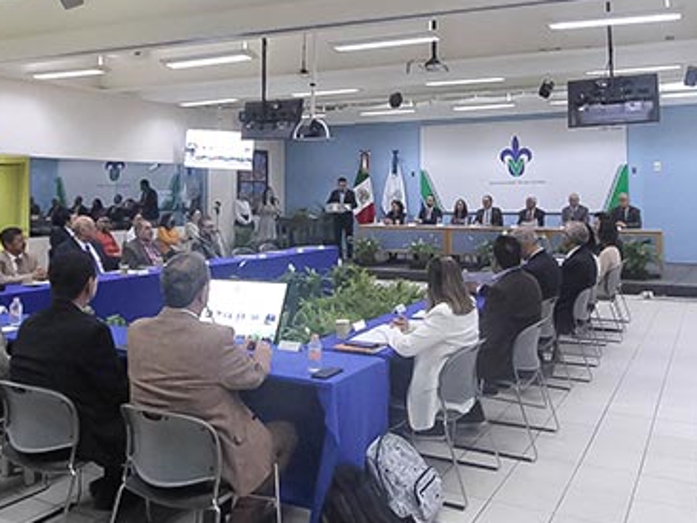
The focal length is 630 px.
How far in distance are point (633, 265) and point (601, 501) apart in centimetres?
715

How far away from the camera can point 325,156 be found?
1501 cm

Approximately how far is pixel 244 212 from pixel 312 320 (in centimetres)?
992

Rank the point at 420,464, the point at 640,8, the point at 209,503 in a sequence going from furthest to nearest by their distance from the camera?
1. the point at 640,8
2. the point at 420,464
3. the point at 209,503

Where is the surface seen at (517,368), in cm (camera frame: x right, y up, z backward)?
(102, -63, -371)

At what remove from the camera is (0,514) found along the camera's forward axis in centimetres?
319

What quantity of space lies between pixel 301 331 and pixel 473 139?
420 inches

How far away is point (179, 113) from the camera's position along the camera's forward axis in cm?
1211

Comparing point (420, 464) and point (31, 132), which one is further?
point (31, 132)

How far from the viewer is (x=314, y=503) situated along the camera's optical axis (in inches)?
103

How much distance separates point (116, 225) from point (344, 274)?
24.4ft

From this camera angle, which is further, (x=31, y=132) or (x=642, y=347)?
(x=31, y=132)

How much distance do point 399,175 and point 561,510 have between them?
11.7 m

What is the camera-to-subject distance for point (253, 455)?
96.8 inches

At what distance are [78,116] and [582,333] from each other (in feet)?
27.1

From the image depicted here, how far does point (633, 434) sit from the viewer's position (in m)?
3.81

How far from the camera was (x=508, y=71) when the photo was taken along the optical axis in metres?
8.09

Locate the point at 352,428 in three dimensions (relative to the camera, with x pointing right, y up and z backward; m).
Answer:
(0.03, -0.68, -2.62)

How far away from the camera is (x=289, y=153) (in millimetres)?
15395

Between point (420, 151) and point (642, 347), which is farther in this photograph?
point (420, 151)

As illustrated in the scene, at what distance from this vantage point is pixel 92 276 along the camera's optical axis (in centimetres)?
281

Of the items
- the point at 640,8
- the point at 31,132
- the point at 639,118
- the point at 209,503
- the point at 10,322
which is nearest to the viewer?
the point at 209,503

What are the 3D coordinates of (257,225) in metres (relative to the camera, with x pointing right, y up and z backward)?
(-1.85, 0.78, -13.44)
